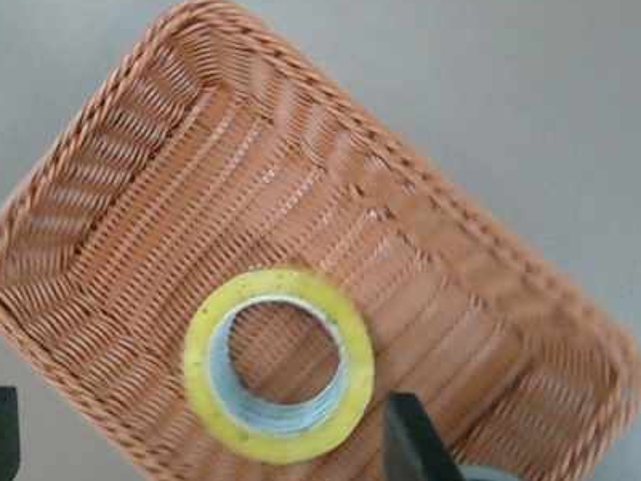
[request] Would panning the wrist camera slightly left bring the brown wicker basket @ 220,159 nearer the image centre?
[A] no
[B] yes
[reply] [B] yes
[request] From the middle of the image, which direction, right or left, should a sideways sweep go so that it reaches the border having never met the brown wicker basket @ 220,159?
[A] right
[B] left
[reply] [A] right
